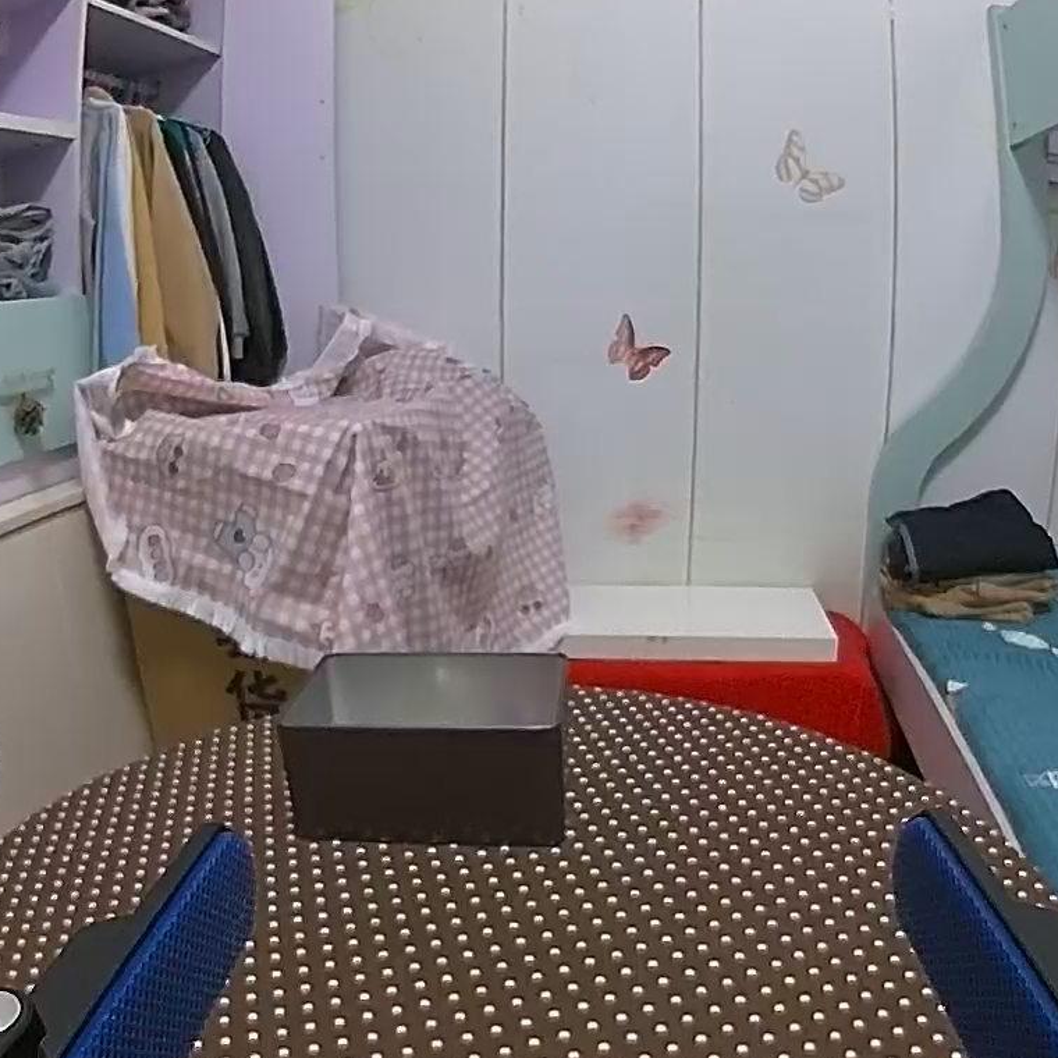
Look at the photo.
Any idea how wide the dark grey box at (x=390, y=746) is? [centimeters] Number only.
14.2

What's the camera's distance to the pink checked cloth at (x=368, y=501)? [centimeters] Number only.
107.0

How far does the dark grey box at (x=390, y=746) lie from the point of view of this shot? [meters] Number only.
0.414

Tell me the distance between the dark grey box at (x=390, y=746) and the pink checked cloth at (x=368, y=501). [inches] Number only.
27.7

